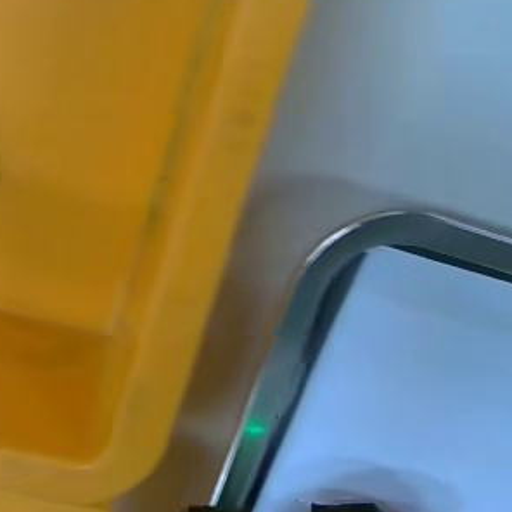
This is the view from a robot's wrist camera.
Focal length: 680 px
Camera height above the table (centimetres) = 23.5
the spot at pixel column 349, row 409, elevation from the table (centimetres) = 0.0
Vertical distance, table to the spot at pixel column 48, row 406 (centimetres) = 4.5
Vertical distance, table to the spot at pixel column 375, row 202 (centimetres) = 0.0
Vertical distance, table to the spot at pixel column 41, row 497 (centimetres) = 6.8
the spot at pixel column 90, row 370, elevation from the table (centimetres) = 2.3
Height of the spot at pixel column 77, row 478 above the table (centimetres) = 6.8
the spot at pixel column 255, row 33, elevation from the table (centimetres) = 6.8
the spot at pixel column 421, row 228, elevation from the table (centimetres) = 2.9
